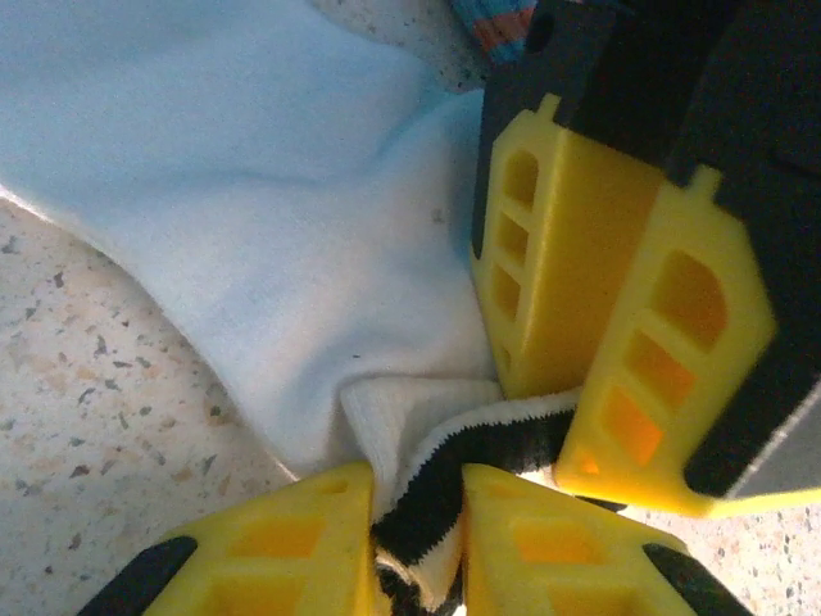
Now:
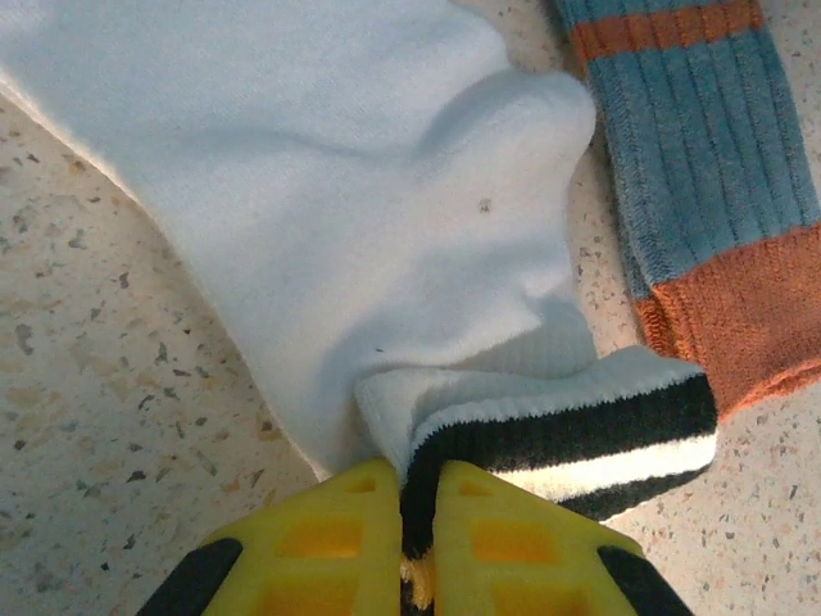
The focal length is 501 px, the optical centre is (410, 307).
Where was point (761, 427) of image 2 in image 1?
hidden
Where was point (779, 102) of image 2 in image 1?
hidden
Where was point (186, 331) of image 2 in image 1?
[125, 323]
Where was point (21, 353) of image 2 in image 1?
out of view
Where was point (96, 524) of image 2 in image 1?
[38, 524]
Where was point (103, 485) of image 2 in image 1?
[44, 483]
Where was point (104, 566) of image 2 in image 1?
[48, 569]
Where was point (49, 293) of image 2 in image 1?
out of view
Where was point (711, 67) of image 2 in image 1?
hidden
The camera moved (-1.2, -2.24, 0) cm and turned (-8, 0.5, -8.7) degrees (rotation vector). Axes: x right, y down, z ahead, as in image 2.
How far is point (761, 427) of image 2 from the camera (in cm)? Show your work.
Same point in image 1: hidden, so can't triangulate
Depth ~ 15.8 cm
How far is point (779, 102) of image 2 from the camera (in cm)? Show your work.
Same point in image 1: hidden, so can't triangulate
Depth ~ 15.1 cm
